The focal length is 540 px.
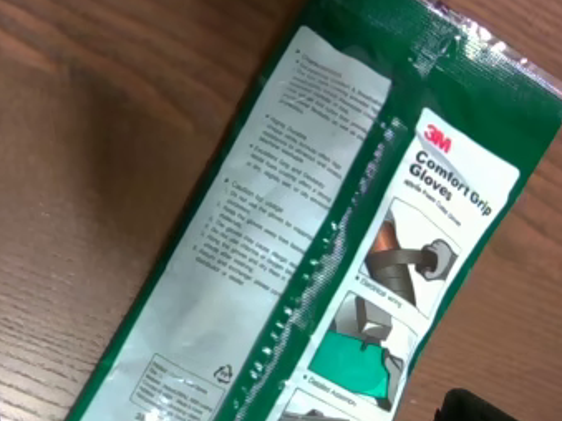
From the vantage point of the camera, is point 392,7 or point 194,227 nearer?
point 194,227

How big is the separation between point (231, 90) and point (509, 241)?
6.36 inches

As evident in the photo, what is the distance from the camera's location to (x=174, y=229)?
236 millimetres

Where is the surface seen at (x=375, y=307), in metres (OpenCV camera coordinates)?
(0.041, 0.043, 0.244)

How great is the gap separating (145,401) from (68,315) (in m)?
0.049

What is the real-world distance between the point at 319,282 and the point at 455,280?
0.241ft

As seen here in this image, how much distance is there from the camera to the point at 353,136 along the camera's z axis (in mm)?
246

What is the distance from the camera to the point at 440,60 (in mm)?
265

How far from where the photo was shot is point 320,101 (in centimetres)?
24.4

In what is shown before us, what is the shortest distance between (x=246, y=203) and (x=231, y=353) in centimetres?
6.4

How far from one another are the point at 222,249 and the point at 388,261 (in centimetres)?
7.5

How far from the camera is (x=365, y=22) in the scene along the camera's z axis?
25.7 cm

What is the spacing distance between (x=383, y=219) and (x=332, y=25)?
0.091m

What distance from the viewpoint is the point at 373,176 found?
24.7 centimetres

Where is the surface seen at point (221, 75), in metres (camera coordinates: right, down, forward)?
(-0.028, -0.061, 0.245)

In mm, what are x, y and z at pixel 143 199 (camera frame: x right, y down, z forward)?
(-61, -5, 232)

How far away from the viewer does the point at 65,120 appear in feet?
0.729

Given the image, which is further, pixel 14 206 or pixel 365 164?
pixel 365 164

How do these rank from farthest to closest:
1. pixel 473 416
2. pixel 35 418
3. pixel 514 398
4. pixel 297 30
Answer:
1. pixel 514 398
2. pixel 297 30
3. pixel 35 418
4. pixel 473 416

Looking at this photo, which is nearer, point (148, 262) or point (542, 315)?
point (148, 262)

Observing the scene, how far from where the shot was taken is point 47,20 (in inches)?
8.71

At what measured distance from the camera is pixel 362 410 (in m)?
0.240

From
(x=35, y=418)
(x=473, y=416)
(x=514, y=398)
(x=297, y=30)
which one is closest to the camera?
(x=473, y=416)
